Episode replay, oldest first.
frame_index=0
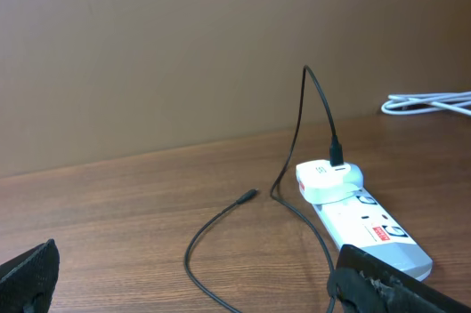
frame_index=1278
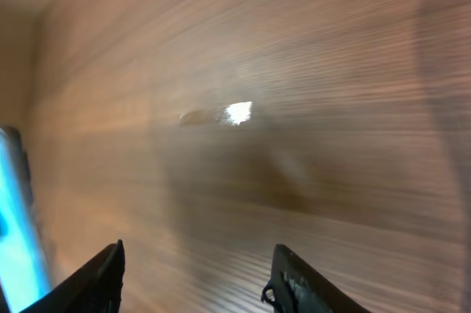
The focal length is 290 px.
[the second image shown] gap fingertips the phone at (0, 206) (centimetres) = 10
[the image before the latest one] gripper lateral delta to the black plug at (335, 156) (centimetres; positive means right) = 16
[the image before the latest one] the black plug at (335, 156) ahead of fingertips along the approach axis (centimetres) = 24
